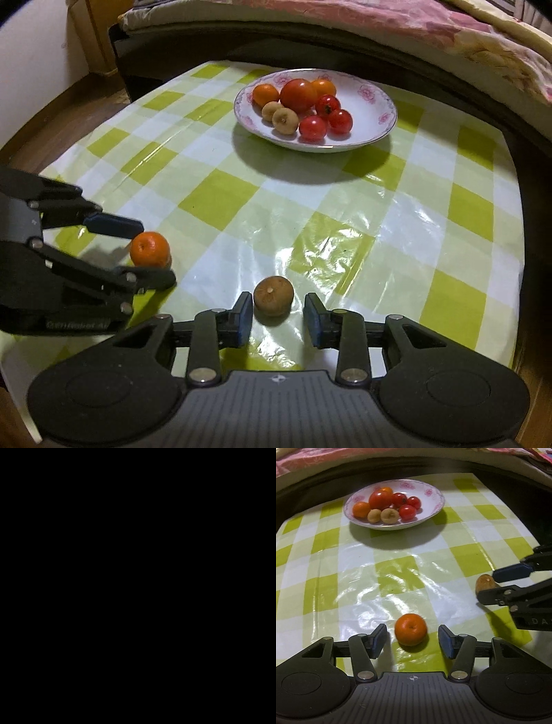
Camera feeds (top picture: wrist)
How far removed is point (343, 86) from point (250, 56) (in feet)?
0.682

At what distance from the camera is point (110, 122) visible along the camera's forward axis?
0.315m

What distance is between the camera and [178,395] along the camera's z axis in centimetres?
4.7

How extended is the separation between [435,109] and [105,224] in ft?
1.263

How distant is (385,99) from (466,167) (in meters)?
0.122

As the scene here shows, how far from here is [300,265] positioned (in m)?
0.186

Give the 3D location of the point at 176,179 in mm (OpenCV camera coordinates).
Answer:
(-102, -61, 240)

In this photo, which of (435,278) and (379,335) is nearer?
(379,335)

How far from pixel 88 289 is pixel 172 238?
0.109 metres

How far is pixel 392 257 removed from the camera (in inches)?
7.23

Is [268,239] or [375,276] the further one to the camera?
[268,239]

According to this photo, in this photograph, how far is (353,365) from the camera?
0.062 m

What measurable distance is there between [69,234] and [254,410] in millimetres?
277

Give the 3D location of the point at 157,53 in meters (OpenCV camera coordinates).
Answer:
(-0.325, -0.501, 0.497)

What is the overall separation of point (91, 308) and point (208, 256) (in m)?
0.107

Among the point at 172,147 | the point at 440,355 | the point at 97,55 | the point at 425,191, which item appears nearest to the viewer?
the point at 440,355

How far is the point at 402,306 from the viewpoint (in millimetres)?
163

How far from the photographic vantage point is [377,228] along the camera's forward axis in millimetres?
197

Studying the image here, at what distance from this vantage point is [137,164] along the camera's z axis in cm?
25.6

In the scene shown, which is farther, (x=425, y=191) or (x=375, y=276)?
(x=425, y=191)

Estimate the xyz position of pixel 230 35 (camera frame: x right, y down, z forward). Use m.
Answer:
(-0.089, -0.378, 0.358)

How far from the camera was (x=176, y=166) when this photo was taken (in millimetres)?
251

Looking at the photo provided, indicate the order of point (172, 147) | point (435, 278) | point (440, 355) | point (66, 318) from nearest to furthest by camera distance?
1. point (440, 355)
2. point (66, 318)
3. point (435, 278)
4. point (172, 147)
